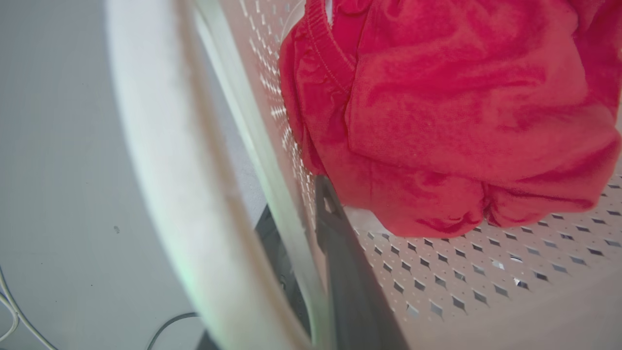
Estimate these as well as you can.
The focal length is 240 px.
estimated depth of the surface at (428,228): 200mm
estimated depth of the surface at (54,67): 384mm
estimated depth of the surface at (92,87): 384mm
